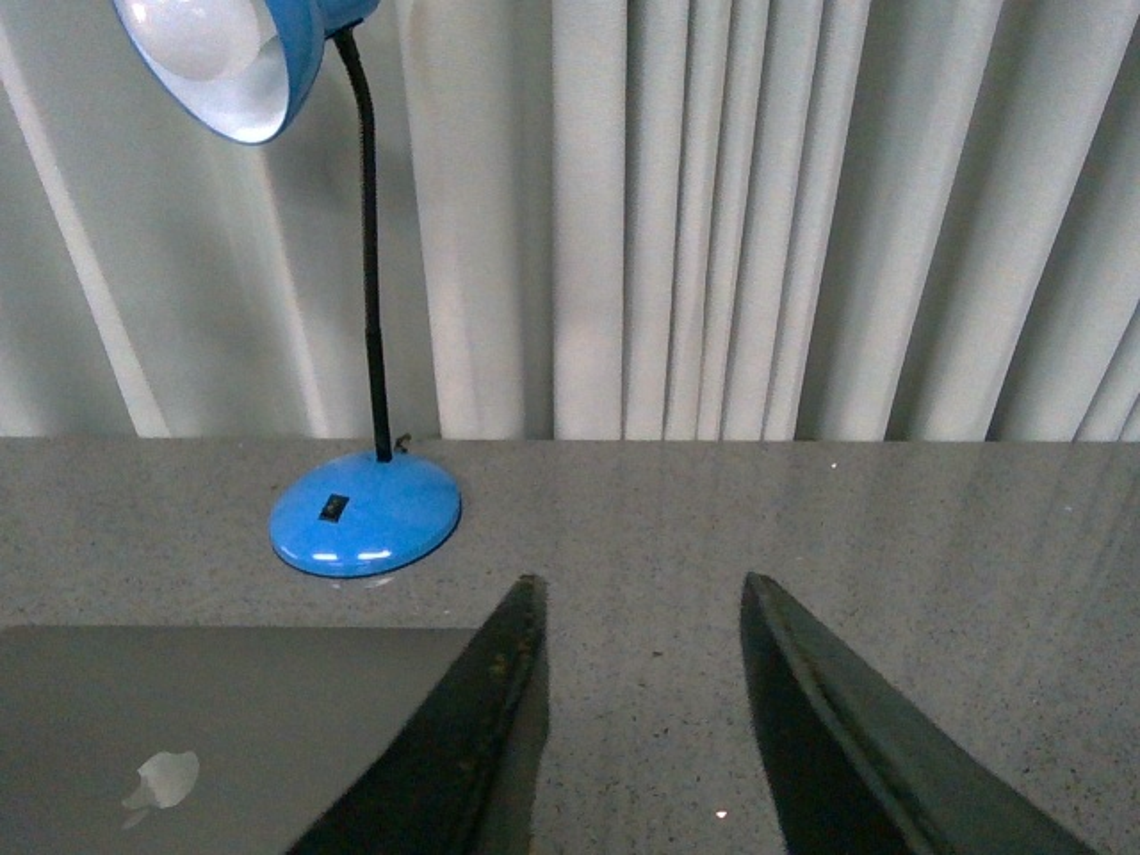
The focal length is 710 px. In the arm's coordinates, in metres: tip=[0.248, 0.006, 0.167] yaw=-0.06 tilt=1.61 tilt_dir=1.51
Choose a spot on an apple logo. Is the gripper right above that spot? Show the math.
Apple logo: pixel (168, 775)
Where the gripper would land: below the image
Gap right in the image ≈ -0.214 m
Gap up in the image ≈ 0.148 m
Image right, in the arm's axes = (cos(yaw), sin(yaw)) = (cos(-0.06), sin(-0.06)) = (0.998, -0.060)
Image up, in the arm's axes = (-sin(yaw), cos(yaw)) = (0.060, 0.998)
Move = gap right · image right + gap up · image up = -0.214 · (0.998, -0.060) + 0.148 · (0.060, 0.998) = (-0.205, 0.161) m
Target = tip + move = (0.248, 0.006) + (-0.205, 0.161) = (0.043, 0.167) m
Length of the move = √((-0.205)² + 0.161²) = 0.261 m
Lined up (within 0.02 m)? 0.261 ≥ 0.02, so no
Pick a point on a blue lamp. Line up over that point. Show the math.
Blue lamp: pixel (239, 61)
Where the gripper would land: below the image
Gap right in the image ≈ -0.168 m
Gap up in the image ≈ 0.305 m
Image right, in the arm's axes = (cos(yaw), sin(yaw)) = (cos(-0.06), sin(-0.06)) = (0.998, -0.060)
Image up, in the arm's axes = (-sin(yaw), cos(yaw)) = (0.060, 0.998)
Move = gap right · image right + gap up · image up = -0.168 · (0.998, -0.060) + 0.305 · (0.060, 0.998) = (-0.149, 0.314) m
Target = tip + move = (0.248, 0.006) + (-0.149, 0.314) = (0.099, 0.320) m
Length of the move = √((-0.149)² + 0.314²) = 0.348 m
Lined up before the move (within 0.02 m)? 0.348 ≥ 0.02, so no
